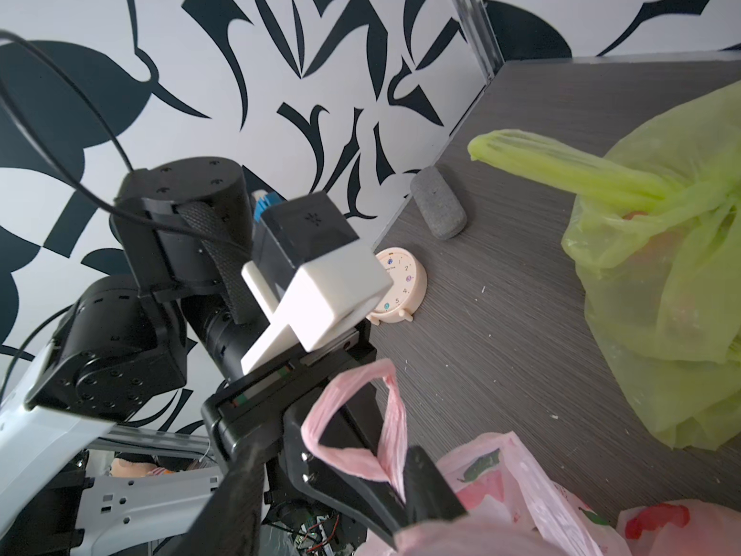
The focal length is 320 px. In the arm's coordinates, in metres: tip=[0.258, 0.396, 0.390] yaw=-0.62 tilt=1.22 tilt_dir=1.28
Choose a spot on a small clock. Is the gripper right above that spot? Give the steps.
Small clock: pixel (398, 305)
Where the gripper would land: (588, 509)
Gap right in the picture ≈ -0.161 m
Gap up in the picture ≈ 0.263 m
Picture right, in the arm's axes = (cos(yaw), sin(yaw)) = (cos(-0.62), sin(-0.62)) = (0.814, -0.581)
Picture up, in the arm's axes = (-sin(yaw), cos(yaw)) = (0.581, 0.814)
Move = gap right × picture right + gap up × picture up = -0.161 × (0.814, -0.581) + 0.263 × (0.581, 0.814) = (0.022, 0.308) m
Target = tip + move = (0.258, 0.396) + (0.022, 0.308) = (0.280, 0.704) m
Length of the move = √(0.022² + 0.308²) = 0.309 m
Lined up (within 0.02 m)? 0.309 ≥ 0.02, so no
